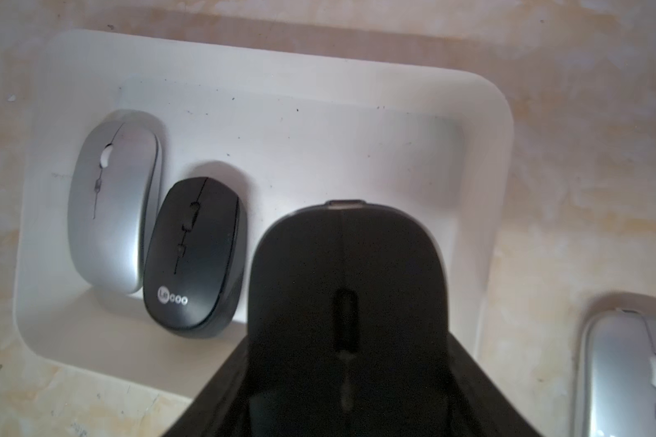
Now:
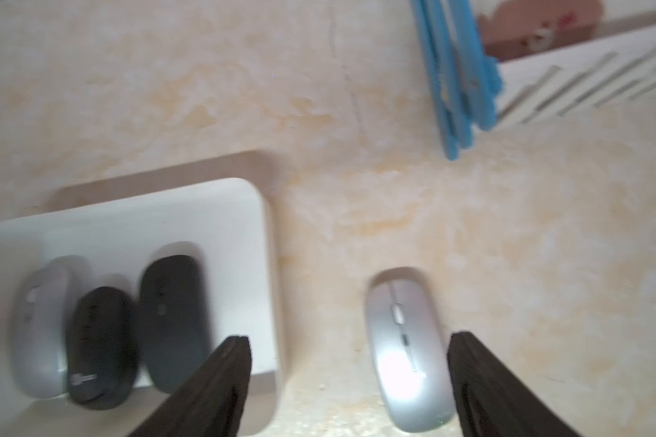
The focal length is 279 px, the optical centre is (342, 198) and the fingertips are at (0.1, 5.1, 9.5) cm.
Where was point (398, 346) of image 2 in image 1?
[644, 415]
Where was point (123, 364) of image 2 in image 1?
[223, 292]
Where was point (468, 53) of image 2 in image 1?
out of view
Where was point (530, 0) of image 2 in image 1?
out of view
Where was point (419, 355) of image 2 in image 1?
out of view
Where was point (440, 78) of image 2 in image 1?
out of view
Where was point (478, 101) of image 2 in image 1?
out of view
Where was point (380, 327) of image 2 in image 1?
[619, 378]
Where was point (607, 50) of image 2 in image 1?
out of view
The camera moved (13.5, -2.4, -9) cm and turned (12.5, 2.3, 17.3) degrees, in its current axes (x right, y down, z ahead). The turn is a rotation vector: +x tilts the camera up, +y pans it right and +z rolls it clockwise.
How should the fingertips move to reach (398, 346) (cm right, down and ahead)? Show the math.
Match in image 1: (644, 415)
Lens distortion: small
With the camera's turn undone = (644, 415) rotated by (-12.5, -2.3, -17.3) degrees = (736, 395)
Disparity in x = 736 - 398 = 338 px
Pixels from centre = 736 - 342 = 394 px
Depth = (focal length * move right - pixels from centre * move ahead) / disparity = (279 * 13.5 - 394 * (-9)) / 338 = (3766.5 - (-3546)) / 338 = 7312.5 / 338 = 21.6 cm
Right of the camera: about 4.4 cm
Down from the camera: about 10.8 cm
Offset = (right, down, depth) - fingertips = (4.4, 10.8, 21.6) - (0.1, 5.1, 9.5) = (4.3, 5.7, 12.1) cm
If I closed now, would that point be between the fingertips? no
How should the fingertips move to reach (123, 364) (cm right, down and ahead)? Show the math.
Match in image 1: (223, 292)
Lens distortion: small
With the camera's turn undone = (223, 292) rotated by (-12.5, -2.3, -17.3) degrees = (242, 407)
Disparity in x = 242 - 123 = 119 px
Pixels from centre = 242 - 342 = -100 px
Depth = (focal length * move right - pixels from centre * move ahead) / disparity = (279 * 13.5 - (-100) * (-9)) / 119 = (3766.5 - 900) / 119 = 2866.5 / 119 = 24.1 cm
Right of the camera: about -19.1 cm
Down from the camera: about 13.5 cm
Offset = (right, down, depth) - fingertips = (-19.1, 13.5, 24.1) - (0.1, 5.1, 9.5) = (-19.2, 8.4, 14.6) cm
If I closed now, would that point be between the fingertips? no
